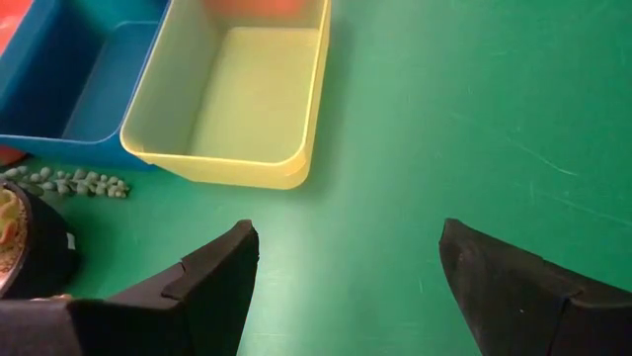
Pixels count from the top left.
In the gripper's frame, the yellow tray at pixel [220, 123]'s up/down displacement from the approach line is 0.4 centimetres up.
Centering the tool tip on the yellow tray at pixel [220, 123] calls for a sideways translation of 10.5 centimetres to the left.
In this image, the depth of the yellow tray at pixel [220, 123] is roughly 30.6 centimetres.
